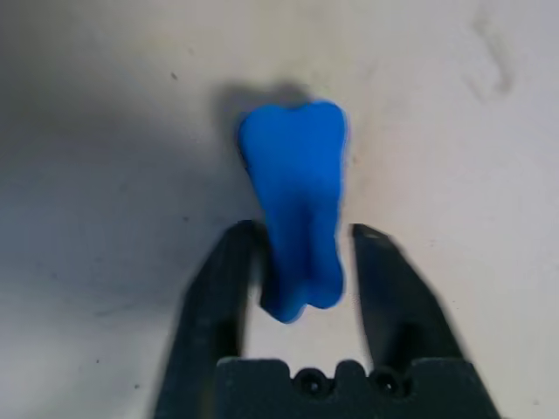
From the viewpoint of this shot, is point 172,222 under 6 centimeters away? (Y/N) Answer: N
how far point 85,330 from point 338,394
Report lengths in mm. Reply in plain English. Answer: distance from point 85,330 to point 338,394 is roughly 89 millimeters
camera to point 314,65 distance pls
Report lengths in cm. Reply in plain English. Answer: Point 314,65 is at a depth of 11.1 centimeters.
